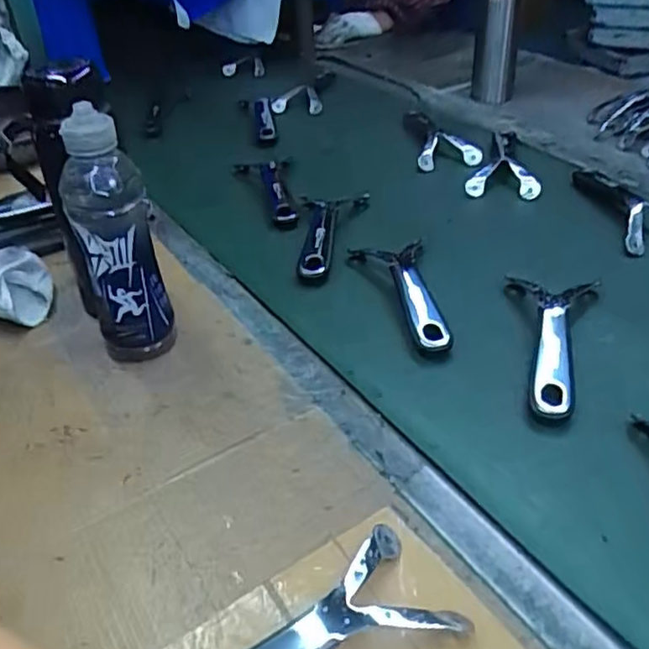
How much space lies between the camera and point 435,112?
112.3 centimetres

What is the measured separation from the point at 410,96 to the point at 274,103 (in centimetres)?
24.2

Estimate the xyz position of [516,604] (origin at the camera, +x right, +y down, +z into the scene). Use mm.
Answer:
(118, 172, 405)

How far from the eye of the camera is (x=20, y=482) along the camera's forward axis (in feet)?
1.733

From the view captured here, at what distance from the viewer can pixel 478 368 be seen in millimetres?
569

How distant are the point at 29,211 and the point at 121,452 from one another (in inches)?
16.78

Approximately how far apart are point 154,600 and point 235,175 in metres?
0.676

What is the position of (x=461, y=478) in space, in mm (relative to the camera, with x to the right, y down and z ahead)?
(100, 114, 487)

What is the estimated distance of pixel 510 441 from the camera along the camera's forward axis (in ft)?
1.663

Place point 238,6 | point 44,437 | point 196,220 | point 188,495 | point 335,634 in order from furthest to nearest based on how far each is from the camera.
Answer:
point 238,6, point 196,220, point 44,437, point 188,495, point 335,634

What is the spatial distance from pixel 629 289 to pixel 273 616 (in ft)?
1.540

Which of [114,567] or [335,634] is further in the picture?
[114,567]

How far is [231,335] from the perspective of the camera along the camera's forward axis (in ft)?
2.117

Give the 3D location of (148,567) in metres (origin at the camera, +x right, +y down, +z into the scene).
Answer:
(-0.120, 0.166, 0.445)

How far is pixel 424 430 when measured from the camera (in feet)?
1.711

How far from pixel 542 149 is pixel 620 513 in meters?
0.666

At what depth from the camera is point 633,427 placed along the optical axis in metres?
0.512

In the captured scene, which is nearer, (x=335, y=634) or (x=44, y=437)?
(x=335, y=634)

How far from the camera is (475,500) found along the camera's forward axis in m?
0.471

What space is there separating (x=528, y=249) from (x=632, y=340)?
0.169 m

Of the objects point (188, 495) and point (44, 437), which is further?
point (44, 437)

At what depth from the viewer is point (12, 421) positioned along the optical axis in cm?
58.0

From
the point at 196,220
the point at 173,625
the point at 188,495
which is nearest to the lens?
the point at 173,625
